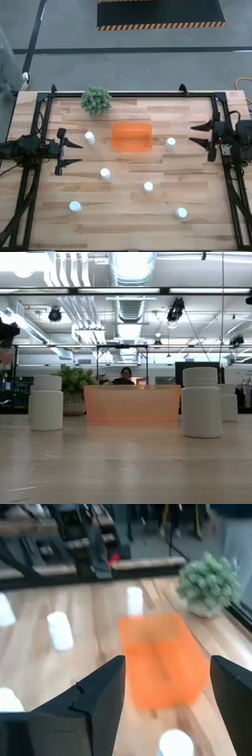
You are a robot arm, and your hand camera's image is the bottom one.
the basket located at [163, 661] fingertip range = 13.9 inches
